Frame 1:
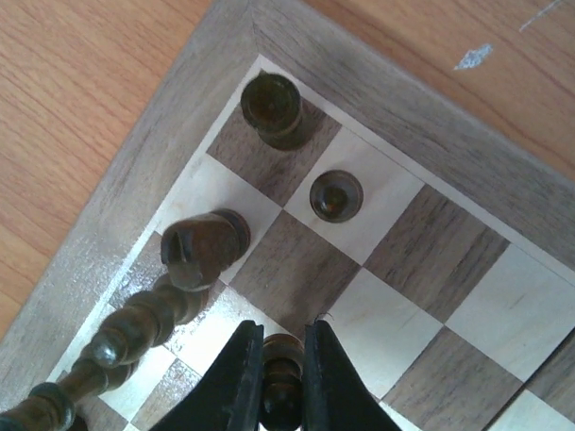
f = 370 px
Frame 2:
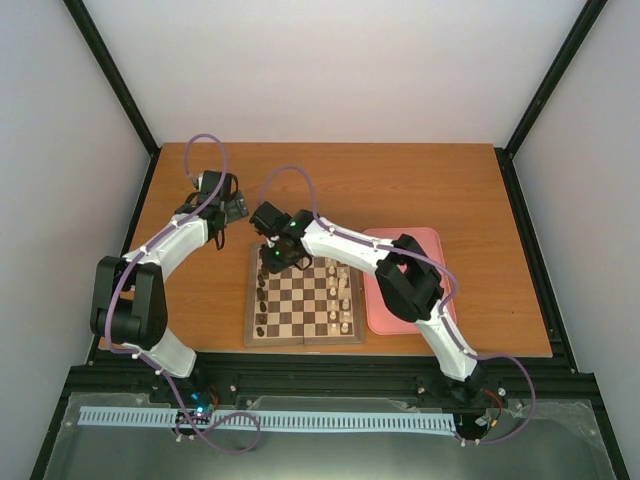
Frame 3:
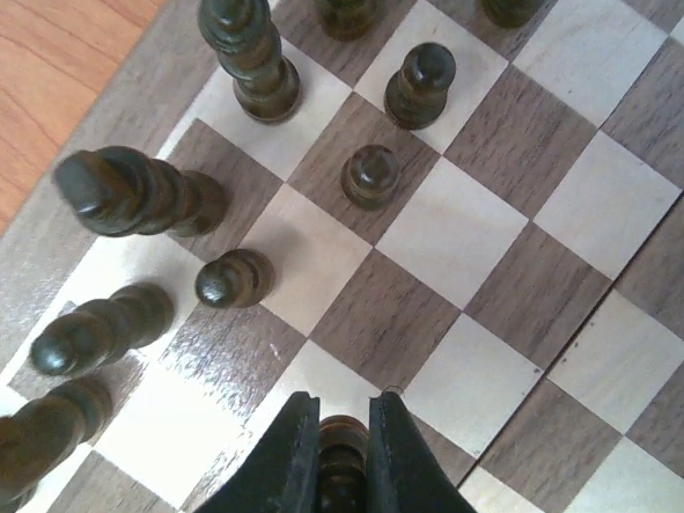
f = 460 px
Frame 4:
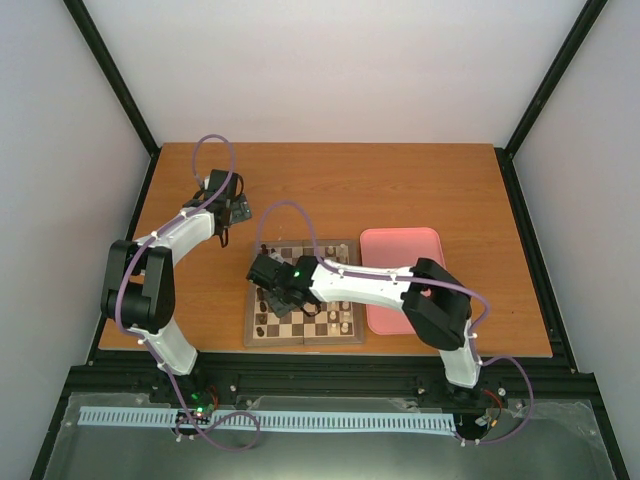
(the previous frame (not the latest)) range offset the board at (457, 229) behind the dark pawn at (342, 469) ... 3.8 cm
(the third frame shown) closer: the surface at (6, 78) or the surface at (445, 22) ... the surface at (445, 22)
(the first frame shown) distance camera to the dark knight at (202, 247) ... 8.4 cm
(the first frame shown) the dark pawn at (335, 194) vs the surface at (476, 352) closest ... the dark pawn at (335, 194)
